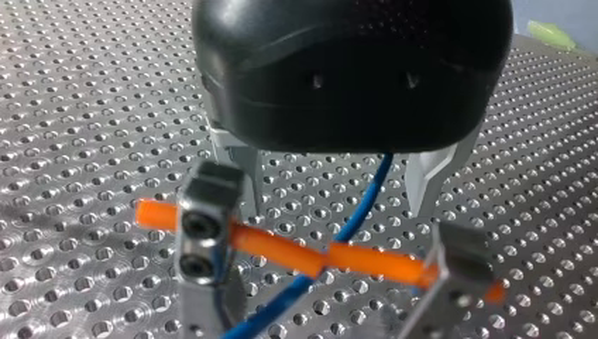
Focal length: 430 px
Q: Is it more than 10 centimeters from the camera to the spot at <58, 146>? Reply YES or NO.
A: YES
Q: Is it more than 65 centimeters from the camera to the spot at <167, 47>? Reply YES or NO.
A: NO
Q: Is it more than 11 centimeters from the camera to the spot at <480, 324>? Reply YES or NO.
A: YES
Q: Is it more than 40 centimeters from the camera to the spot at <140, 260>? Reply YES or NO.
A: NO
Q: Is it more than 70 centimeters from the camera to the spot at <35, 100>? Reply YES or NO.
A: NO
Q: Is it more than 10 centimeters from the camera to the spot at <27, 308>? Reply YES or NO.
A: YES
Q: So how far away from us is the spot at <95, 122> in this picture?
A: The spot at <95, 122> sits about 31.3 centimeters away.
Q: Judging from the image, how far is the spot at <95, 122> from the spot at <35, 100>?
A: I'd say 5.1 centimeters.
